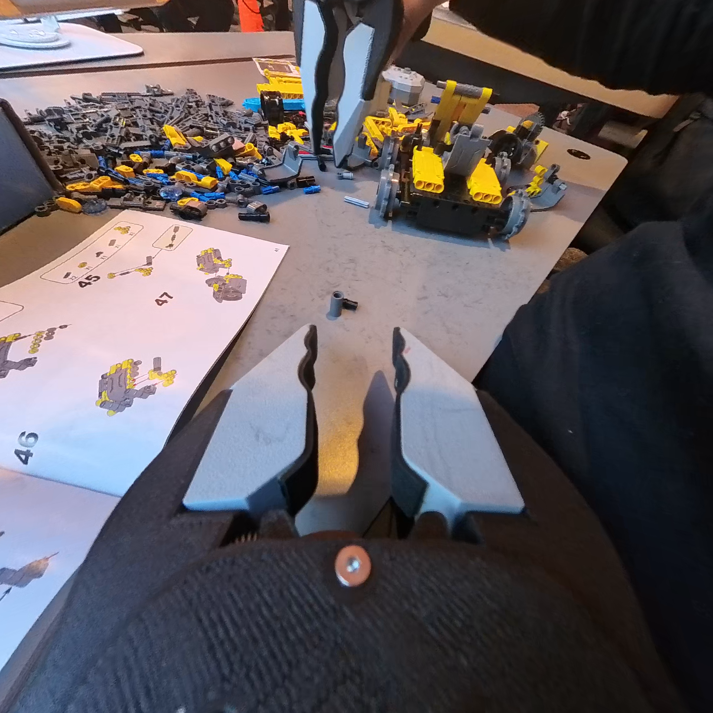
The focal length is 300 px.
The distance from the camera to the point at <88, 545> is 97 millimetres.
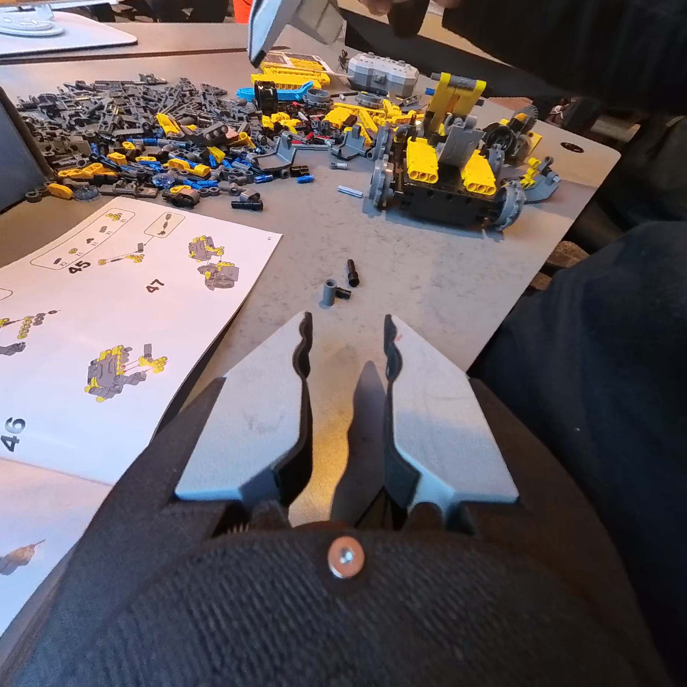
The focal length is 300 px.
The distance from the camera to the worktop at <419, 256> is 239 millimetres.
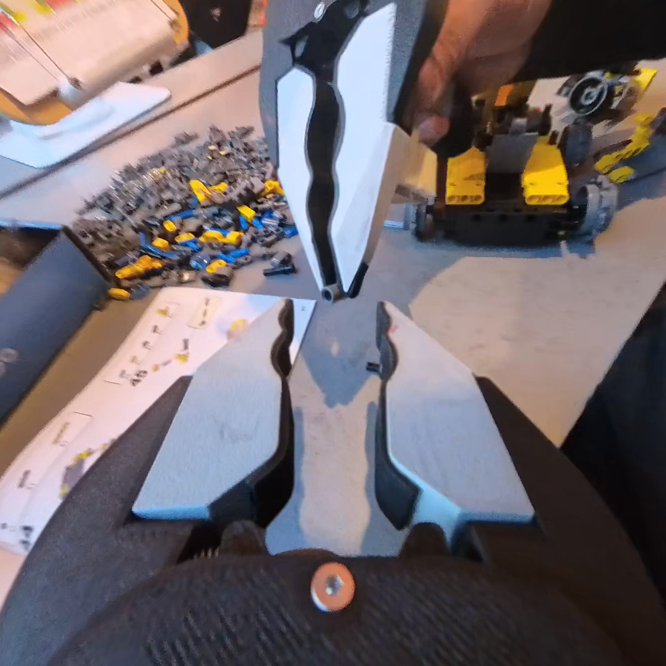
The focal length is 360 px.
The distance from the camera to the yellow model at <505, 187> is 240 millimetres.
